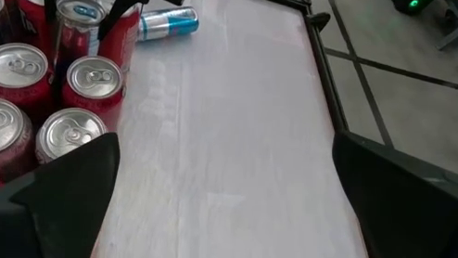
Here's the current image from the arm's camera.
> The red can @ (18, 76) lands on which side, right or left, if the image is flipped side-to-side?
right
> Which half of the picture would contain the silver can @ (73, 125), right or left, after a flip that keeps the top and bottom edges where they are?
right
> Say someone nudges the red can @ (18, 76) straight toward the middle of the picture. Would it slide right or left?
right
